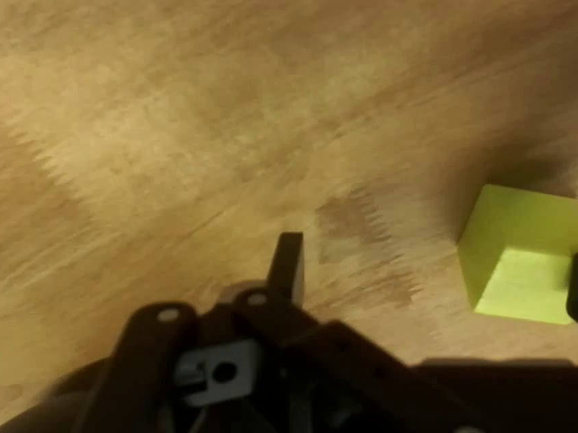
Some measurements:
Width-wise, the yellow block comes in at 39 millimetres.
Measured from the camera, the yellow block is 152 millimetres away.
